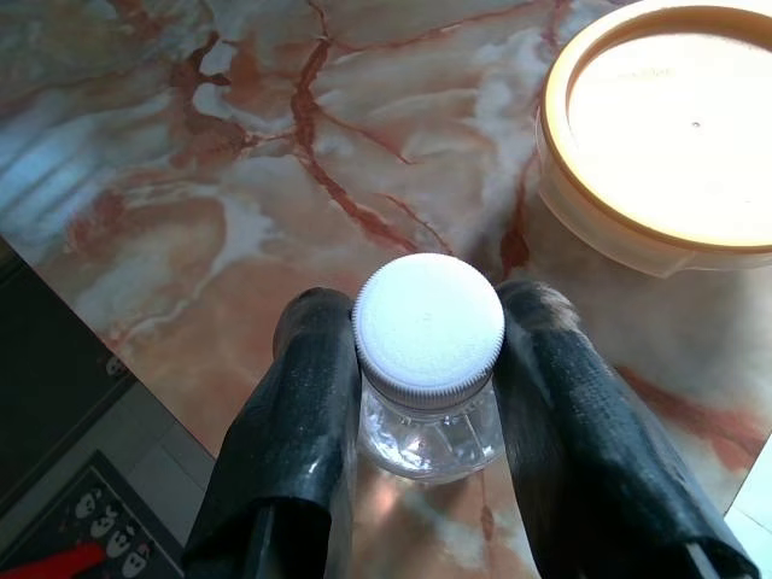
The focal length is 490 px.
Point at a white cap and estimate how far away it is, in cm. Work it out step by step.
Position in the image: (427, 310)
Endpoints: (428, 253), (428, 409)
Span in pixels = 409 - 253 = 156 px
Real span ≈ 2.9 cm
Distance from the camera = focal length × real span / span in pixels = 490 × 2.9 / 156 = 9.1 cm
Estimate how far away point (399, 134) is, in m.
0.28
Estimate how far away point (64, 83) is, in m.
0.32
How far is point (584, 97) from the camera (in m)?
0.21
